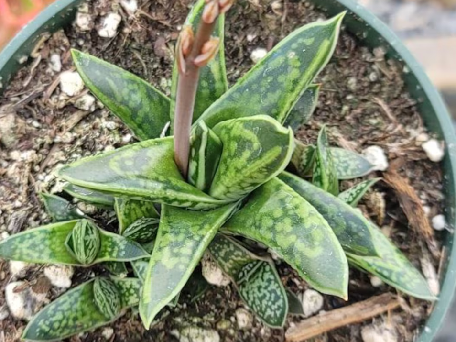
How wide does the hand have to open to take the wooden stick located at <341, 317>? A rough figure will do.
approx. 4 mm
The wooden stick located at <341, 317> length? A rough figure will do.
approx. 26 mm
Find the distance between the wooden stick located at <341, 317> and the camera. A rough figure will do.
approx. 200 mm
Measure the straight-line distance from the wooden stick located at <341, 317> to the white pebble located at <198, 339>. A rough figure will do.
approx. 32 mm
